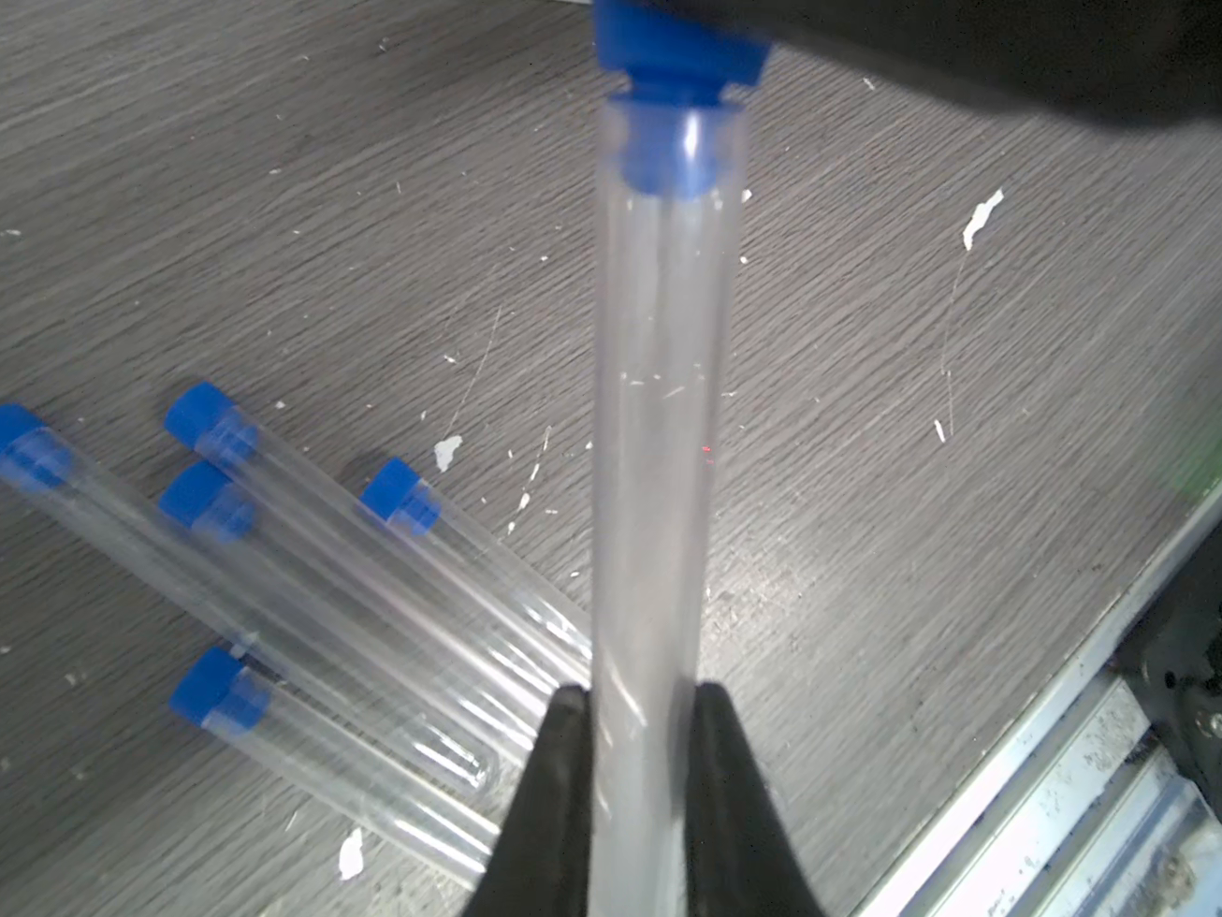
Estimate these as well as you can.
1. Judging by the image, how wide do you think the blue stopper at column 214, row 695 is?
approx. 2.2 cm
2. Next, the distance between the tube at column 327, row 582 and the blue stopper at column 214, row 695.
approx. 3.7 cm
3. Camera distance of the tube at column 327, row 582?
approx. 18.1 cm
